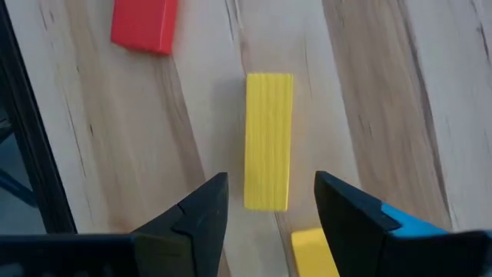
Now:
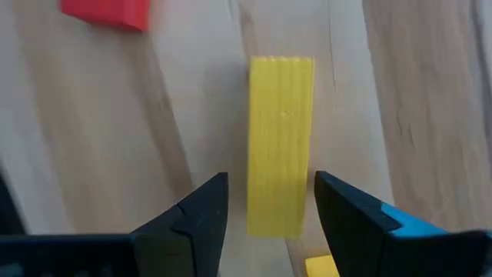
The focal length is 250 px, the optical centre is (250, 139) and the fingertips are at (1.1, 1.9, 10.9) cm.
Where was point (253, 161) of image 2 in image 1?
[248, 155]
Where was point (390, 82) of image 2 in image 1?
[352, 90]
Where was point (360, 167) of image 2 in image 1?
[332, 157]
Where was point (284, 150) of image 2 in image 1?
[271, 145]
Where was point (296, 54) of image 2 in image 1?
[280, 70]
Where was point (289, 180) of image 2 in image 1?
[276, 167]
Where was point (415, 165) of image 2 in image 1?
[375, 155]
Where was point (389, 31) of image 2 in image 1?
[349, 51]
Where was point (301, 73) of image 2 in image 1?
[284, 86]
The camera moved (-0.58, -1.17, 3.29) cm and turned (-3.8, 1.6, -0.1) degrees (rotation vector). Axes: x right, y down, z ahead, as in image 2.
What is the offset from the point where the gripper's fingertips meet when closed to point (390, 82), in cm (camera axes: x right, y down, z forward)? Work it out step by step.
In image 1: (352, 90)
Lens distortion: small
Corrected for the turn = (352, 90) rotated by (3.8, -1.6, 0.1) degrees = (346, 73)
Parallax in x = 346 - 390 = -44 px
Pixels from centre = 346 - 250 = 96 px
Depth = (focal length * move right - pixels from centre * move ahead) / parallax = (250 * (-0.58) - 96 * 3.29) / (-44) = (-145 - 315.84) / (-44) = -460.84 / (-44) = 10.5 cm
Right of the camera = (x - centre x) * depth / focal length = (390 - 250) * 10.5 / 250 = 5.9 cm
Down from the camera = (y - centre y) * depth / focal length = (82 - 139) * 10.5 / 250 = -2.4 cm
Offset = (right, down, depth) - fingertips = (5.9, -2.4, 10.5) - (1.1, 1.9, 10.9) = (4.8, -4.3, -0.4) cm
If I closed now, would that point be between the fingertips? no
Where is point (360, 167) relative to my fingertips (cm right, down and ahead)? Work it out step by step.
In image 1: (332, 157)
Lens distortion: small
Corrected for the turn = (332, 157) rotated by (3.8, -1.6, 0.1) degrees = (324, 140)
Parallax in x = 324 - 360 = -36 px
Pixels from centre = 324 - 250 = 74 px
Depth = (focal length * move right - pixels from centre * move ahead) / parallax = (250 * (-0.58) - 74 * 3.29) / (-36) = (-145 - 243.46) / (-36) = -388.46 / (-36) = 10.8 cm
Right of the camera = (x - centre x) * depth / focal length = (360 - 250) * 10.8 / 250 = 4.8 cm
Down from the camera = (y - centre y) * depth / focal length = (167 - 139) * 10.8 / 250 = 1.2 cm
Offset = (right, down, depth) - fingertips = (4.8, 1.2, 10.8) - (1.1, 1.9, 10.9) = (3.7, -0.7, -0.1) cm
If I closed now, would that point be between the fingertips? maybe
